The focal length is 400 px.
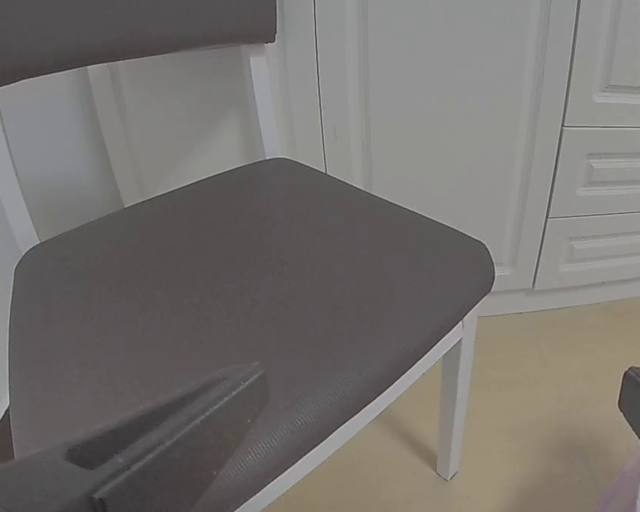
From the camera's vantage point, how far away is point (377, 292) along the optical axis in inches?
12.07

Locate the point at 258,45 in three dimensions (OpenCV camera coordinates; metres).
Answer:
(-0.096, -0.277, 0.500)

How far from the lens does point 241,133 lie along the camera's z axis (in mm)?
624

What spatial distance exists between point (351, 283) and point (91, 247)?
0.274 meters

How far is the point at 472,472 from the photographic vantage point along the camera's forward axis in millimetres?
571

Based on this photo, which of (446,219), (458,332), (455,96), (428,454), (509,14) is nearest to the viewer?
(458,332)

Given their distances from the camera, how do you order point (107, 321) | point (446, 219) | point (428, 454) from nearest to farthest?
1. point (107, 321)
2. point (428, 454)
3. point (446, 219)

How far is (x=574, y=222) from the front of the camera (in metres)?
0.646

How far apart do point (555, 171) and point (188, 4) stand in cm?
61.6

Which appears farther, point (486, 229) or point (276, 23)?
point (486, 229)

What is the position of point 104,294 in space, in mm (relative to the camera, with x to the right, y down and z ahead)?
(-185, 37, 339)

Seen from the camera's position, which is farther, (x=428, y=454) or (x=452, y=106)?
(x=428, y=454)

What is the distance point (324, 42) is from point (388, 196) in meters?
0.274

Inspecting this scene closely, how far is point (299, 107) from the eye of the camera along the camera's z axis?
23.32 inches

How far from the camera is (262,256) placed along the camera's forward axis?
0.362m

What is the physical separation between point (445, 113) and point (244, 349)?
1.535 feet

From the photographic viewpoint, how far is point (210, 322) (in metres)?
0.301

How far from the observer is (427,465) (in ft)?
1.973

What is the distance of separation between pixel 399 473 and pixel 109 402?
497 mm

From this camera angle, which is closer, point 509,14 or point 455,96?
point 509,14

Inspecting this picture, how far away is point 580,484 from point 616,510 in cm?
24.5

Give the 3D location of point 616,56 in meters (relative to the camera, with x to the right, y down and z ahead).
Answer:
(0.459, -0.312, 0.452)

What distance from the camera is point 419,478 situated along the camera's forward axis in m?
0.585
